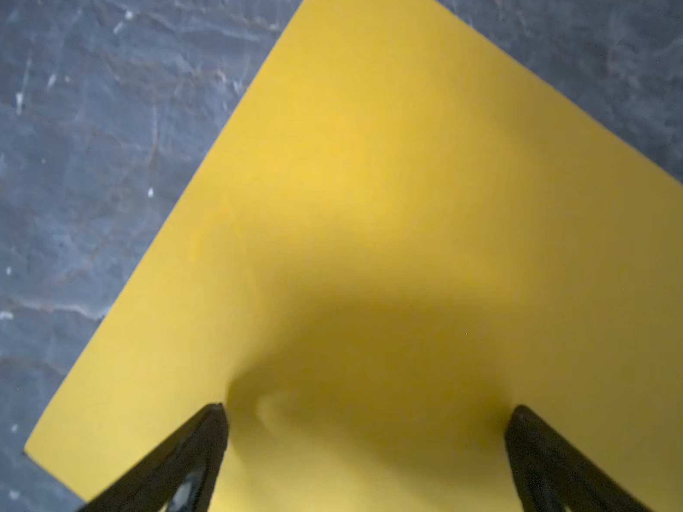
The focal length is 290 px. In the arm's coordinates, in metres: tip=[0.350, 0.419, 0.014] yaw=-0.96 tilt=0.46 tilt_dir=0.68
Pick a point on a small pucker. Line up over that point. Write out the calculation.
Small pucker: pixel (268, 410)
Spot straight below the gripper: (364, 412)
Gap right in the picture ≈ -0.032 m
Gap up in the picture ≈ 0.001 m
Picture right, in the arm's axes = (cos(yaw), sin(yaw)) = (cos(-0.96), sin(-0.96)) = (0.574, -0.819)
Picture up, in the arm's axes = (-sin(yaw), cos(yaw)) = (0.819, 0.574)
Move = gap right × picture right + gap up × picture up = -0.032 × (0.574, -0.819) + 0.001 × (0.819, 0.574) = (-0.018, 0.027) m
New position = tip + move = (0.350, 0.419) + (-0.018, 0.027) = (0.332, 0.446) m
Length of the move = √((-0.018)² + 0.027²) = 0.032 m
Lined up already (within 0.02 m)? 0.032 ≥ 0.02, so no
